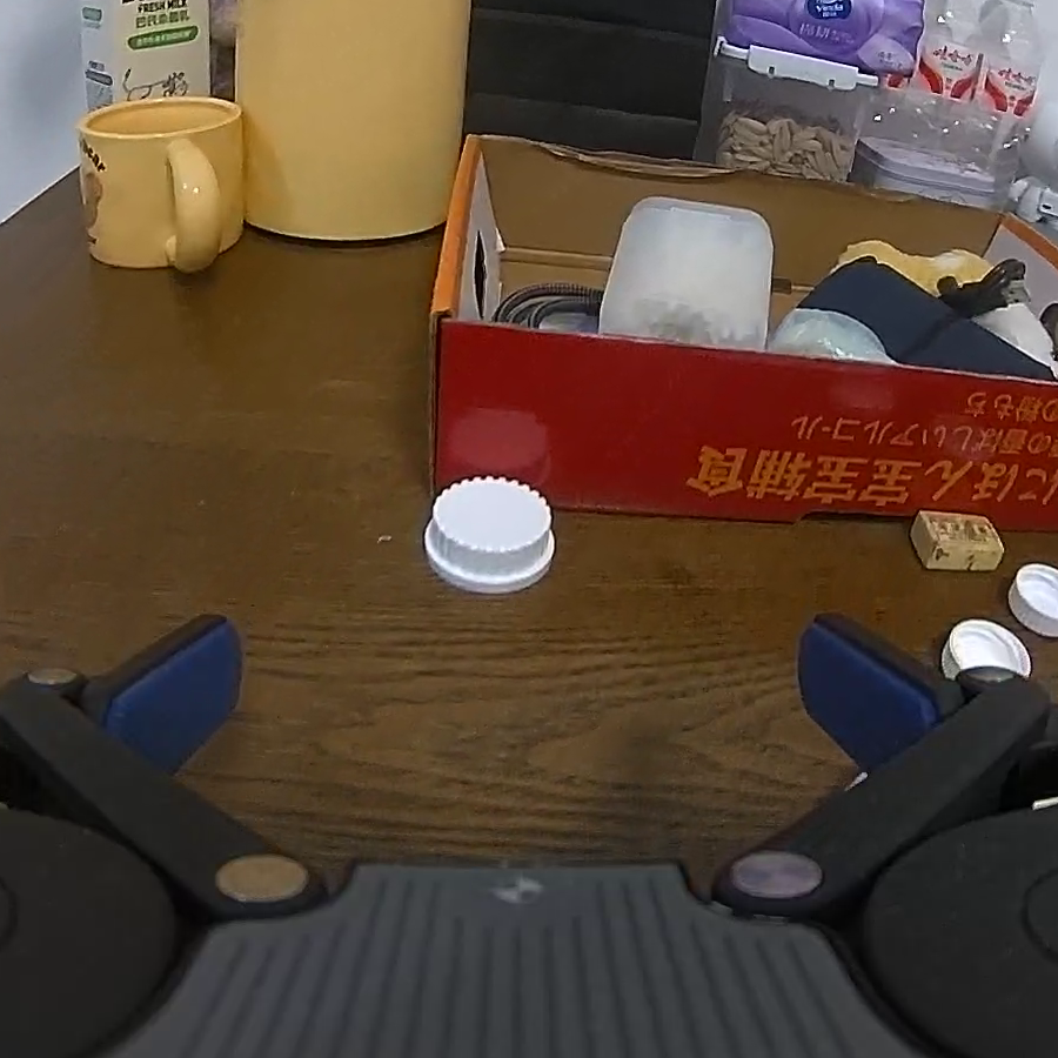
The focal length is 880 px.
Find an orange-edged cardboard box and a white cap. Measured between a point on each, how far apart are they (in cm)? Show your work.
Orange-edged cardboard box: pixel (609, 423), depth: about 28.0 cm
White cap: pixel (491, 530), depth: about 26.8 cm
Offset in the image plane: about 4.9 cm
Depth offset = 28.0 - 26.8 = 1.2 cm
Total distance = sqrt(offset in the image plane^2 + depth offset^2) = sqrt(4.9^2 + 1.2^2) = 5.0 cm
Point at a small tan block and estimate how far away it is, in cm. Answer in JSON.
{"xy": [949, 541], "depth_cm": 28.8}
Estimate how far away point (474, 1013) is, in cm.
4.6
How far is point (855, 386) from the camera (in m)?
0.27
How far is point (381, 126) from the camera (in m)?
0.47
